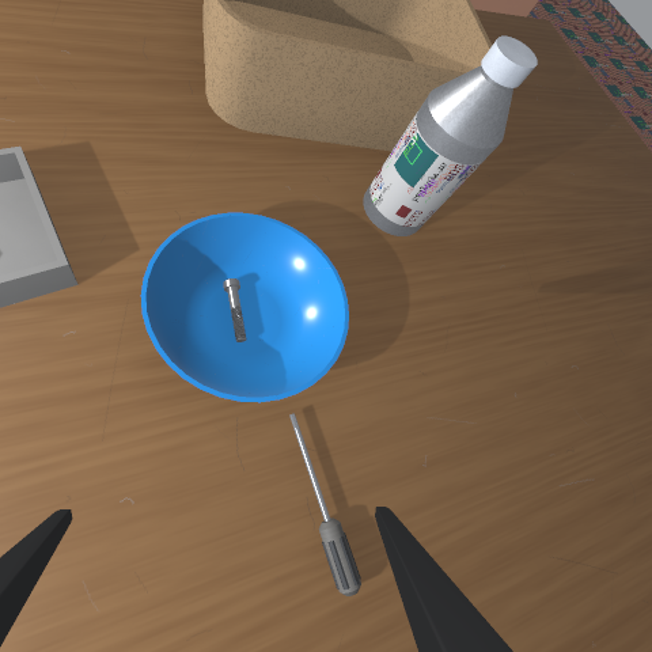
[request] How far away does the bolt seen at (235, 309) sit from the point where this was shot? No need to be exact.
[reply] About 11 inches from the camera.
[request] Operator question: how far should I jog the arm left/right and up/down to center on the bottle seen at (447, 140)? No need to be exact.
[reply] The move is 6 inches to the right and 5 inches up.
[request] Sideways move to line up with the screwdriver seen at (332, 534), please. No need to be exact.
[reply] From here, 2 inches to the right.
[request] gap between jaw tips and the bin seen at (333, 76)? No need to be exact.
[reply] roughly 14 inches
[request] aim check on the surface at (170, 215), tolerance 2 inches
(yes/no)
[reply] no
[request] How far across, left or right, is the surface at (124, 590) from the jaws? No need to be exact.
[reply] My estimate is 3 inches to the left.
